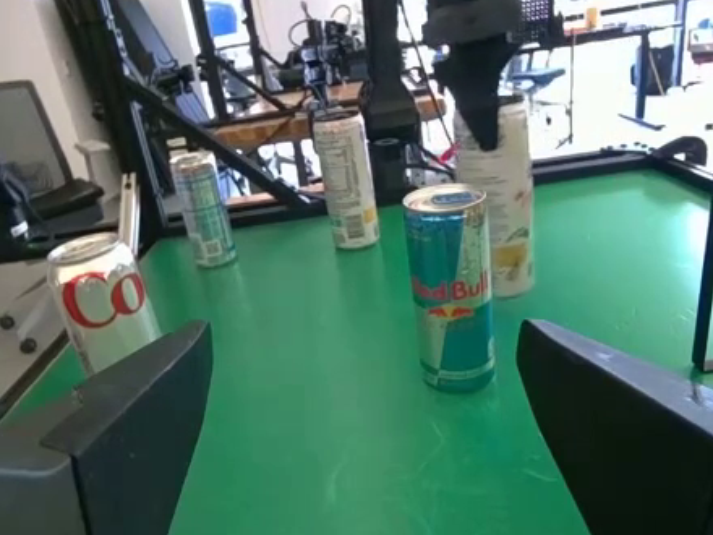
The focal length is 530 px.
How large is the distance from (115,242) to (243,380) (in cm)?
14.7

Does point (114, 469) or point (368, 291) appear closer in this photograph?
point (114, 469)

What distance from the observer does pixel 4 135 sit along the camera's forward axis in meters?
2.28

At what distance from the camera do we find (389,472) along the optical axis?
31.8cm

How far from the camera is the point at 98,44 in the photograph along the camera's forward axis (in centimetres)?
68.3

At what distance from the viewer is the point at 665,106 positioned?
139.13 inches

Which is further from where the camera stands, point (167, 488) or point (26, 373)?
point (26, 373)

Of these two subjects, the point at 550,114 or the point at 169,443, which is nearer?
the point at 169,443

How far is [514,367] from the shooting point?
15.51 inches

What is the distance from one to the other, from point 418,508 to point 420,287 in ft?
0.43

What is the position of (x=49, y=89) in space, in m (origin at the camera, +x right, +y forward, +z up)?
(-1.981, 3.258, 1.145)

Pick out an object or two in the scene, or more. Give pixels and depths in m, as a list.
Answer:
- blue can (448, 287): 0.335 m

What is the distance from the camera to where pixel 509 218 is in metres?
0.42

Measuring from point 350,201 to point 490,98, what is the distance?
0.923 ft

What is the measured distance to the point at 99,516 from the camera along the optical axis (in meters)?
0.06

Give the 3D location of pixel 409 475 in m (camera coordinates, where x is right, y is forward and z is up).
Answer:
(0.031, 0.314, -0.123)

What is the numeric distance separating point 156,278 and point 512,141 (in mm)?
464

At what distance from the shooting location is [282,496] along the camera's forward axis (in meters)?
0.31
